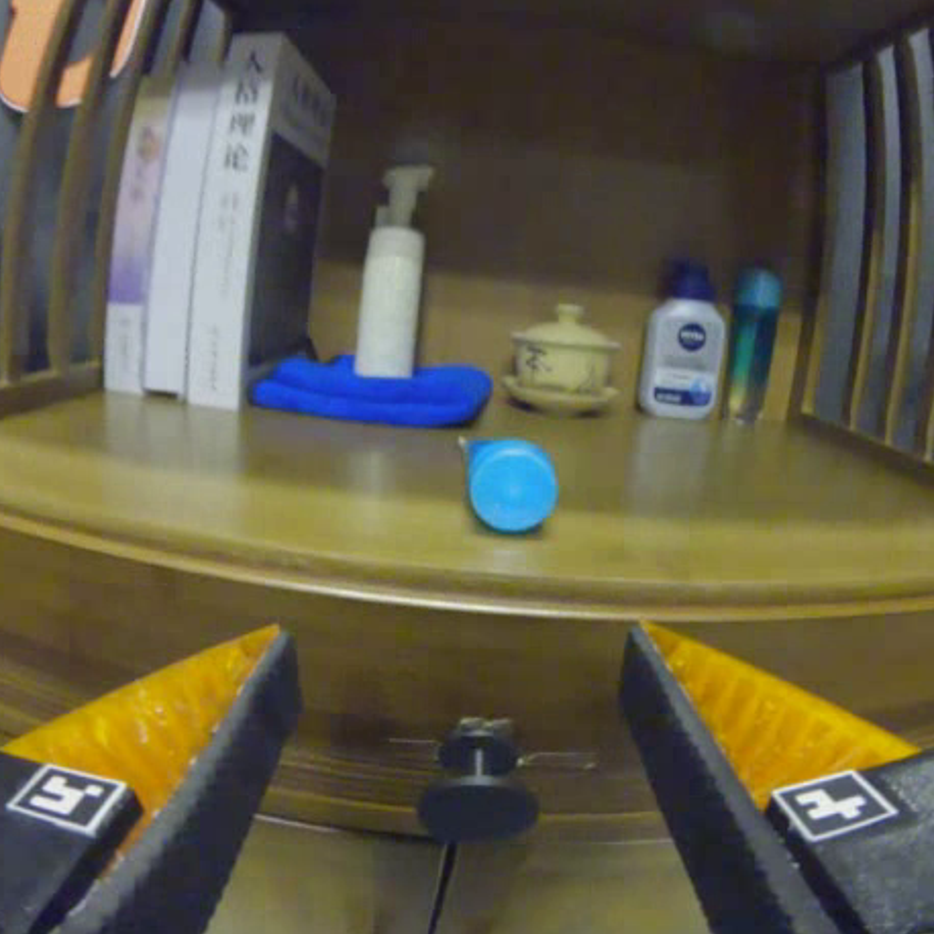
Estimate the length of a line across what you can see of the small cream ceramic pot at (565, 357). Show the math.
Actual span ≈ 7.2 cm
Edges: (514, 349), (616, 349)
Span in the image = 616 - 514 = 102 px
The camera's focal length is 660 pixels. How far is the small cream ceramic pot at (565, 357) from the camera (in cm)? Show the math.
Distance from the camera = focal length · actual span / span in the image = 660 · 7.2 / 102 = 46.6 cm
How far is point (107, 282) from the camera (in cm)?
37.0
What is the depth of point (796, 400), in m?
0.526
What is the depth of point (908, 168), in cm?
36.1
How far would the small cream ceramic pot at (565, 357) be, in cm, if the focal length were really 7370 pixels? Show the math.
Distance from the camera = focal length · actual span / span in the image = 7370 · 7.2 / 102 = 520.2 cm
